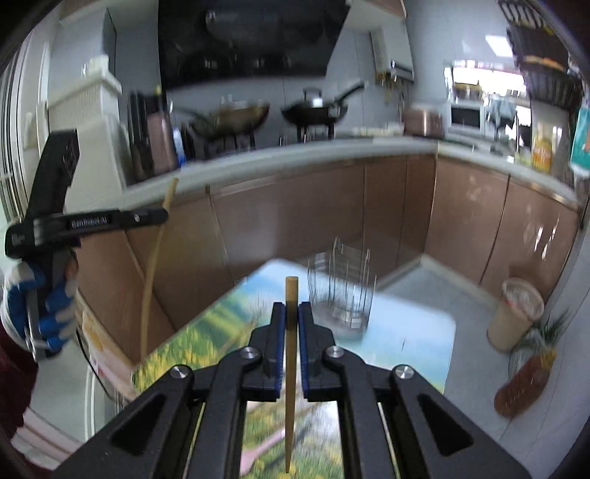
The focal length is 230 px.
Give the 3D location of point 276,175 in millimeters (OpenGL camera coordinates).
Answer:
(-46, 212, -640)

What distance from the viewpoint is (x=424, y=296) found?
1.11 m

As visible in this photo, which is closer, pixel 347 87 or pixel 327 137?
pixel 327 137

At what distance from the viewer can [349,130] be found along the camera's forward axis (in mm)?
1239

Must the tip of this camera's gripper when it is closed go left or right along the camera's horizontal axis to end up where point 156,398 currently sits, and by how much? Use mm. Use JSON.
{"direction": "left", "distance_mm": 45}

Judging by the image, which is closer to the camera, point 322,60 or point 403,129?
point 322,60

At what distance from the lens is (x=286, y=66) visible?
89.2 centimetres

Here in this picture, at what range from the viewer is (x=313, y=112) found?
0.81 meters

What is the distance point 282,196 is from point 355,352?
0.48m

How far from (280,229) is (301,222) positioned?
7.6cm

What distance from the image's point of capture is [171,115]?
0.83 m

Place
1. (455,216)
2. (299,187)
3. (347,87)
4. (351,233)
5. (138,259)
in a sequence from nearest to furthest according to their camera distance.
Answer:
1. (138,259)
2. (299,187)
3. (351,233)
4. (455,216)
5. (347,87)

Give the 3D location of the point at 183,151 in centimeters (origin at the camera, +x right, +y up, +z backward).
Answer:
(-40.7, 35.9, -71.9)

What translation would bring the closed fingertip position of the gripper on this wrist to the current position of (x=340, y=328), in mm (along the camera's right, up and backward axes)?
(99, -134, -319)

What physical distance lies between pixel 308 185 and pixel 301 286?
0.32 meters

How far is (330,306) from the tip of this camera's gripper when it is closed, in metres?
0.39

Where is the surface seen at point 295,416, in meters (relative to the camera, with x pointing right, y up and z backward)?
(0.006, -0.296, -0.316)

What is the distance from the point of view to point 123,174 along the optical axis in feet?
1.58

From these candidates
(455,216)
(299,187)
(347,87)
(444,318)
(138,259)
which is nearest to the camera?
(444,318)

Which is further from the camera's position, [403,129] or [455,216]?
[403,129]

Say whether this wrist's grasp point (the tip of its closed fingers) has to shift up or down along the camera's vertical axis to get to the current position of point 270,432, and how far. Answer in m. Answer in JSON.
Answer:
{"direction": "down", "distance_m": 0.280}

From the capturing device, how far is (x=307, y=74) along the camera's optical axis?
0.98 m

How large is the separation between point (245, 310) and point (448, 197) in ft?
3.84

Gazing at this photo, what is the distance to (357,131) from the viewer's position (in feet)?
3.83

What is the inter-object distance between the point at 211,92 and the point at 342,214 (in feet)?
2.83

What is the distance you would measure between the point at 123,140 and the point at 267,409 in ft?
2.65

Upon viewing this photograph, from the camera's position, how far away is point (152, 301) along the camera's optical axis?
598mm
